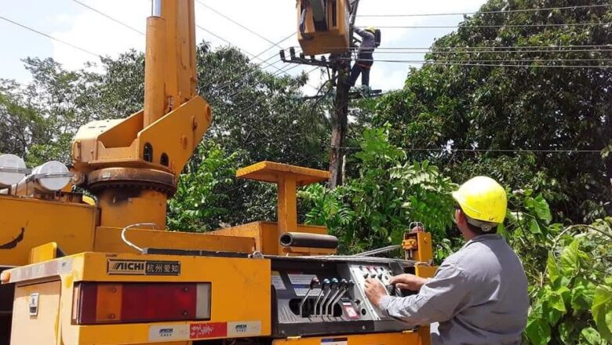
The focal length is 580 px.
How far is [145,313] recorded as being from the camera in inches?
87.5

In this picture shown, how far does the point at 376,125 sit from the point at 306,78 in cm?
394

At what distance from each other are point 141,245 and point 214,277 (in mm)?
1254

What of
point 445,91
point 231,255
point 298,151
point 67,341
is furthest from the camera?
point 298,151

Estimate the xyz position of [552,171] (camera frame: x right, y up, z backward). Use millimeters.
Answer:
(6456, 31, -15109)

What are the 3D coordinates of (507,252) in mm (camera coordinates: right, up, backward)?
(988, -395, -2836)

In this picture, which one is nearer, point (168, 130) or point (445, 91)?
point (168, 130)

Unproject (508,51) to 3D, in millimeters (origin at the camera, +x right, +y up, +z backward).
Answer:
(5608, 3352, -15969)

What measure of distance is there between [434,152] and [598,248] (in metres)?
11.4

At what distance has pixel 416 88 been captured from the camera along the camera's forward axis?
1783 centimetres

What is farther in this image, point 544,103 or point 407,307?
point 544,103

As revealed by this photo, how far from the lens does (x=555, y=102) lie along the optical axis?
15039 mm

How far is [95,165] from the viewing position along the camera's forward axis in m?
4.01

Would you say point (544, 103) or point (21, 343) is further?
point (544, 103)

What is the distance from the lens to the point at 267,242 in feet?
13.8

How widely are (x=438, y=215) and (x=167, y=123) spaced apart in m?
4.95

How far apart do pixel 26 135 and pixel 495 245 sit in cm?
2913

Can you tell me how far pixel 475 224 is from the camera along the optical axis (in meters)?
2.89

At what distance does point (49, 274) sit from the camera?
7.71 ft

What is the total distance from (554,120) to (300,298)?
559 inches

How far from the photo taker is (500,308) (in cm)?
267

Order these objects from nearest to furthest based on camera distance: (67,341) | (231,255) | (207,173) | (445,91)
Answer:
1. (67,341)
2. (231,255)
3. (207,173)
4. (445,91)

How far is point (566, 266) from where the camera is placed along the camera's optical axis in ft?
15.5
